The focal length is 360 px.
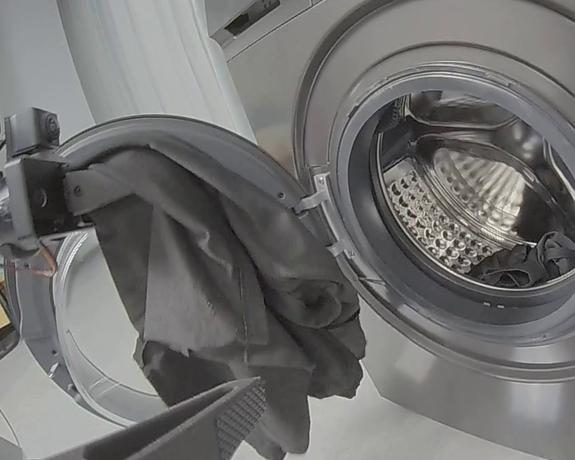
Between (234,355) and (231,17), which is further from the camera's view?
(231,17)

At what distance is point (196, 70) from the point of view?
1.421 metres

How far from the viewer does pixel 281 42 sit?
38.1cm

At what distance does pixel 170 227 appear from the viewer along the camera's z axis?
24.5 centimetres

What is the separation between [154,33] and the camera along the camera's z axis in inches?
63.70

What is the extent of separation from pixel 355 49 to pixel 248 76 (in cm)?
19.0

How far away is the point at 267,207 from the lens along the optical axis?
26.6 cm

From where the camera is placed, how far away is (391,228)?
1.604 feet

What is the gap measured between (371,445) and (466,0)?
0.744 metres

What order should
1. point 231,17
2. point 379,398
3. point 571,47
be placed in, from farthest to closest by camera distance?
point 379,398 → point 231,17 → point 571,47

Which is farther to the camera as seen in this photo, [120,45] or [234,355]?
[120,45]

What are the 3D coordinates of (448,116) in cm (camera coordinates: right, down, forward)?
(28.2, -21.1, 58.2)

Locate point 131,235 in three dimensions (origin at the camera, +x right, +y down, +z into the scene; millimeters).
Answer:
(-110, 4, 257)

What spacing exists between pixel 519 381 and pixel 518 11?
42.1 centimetres

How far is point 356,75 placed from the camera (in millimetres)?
338

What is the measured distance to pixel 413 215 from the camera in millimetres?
648

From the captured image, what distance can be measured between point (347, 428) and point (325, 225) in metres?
0.480

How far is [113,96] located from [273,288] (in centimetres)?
307.9

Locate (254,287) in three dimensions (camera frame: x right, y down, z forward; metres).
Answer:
(-0.023, 0.037, 0.244)

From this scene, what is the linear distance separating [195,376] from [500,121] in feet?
1.813

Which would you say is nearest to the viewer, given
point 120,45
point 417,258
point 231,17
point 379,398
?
point 231,17

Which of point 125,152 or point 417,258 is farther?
point 417,258

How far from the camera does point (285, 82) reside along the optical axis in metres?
0.413
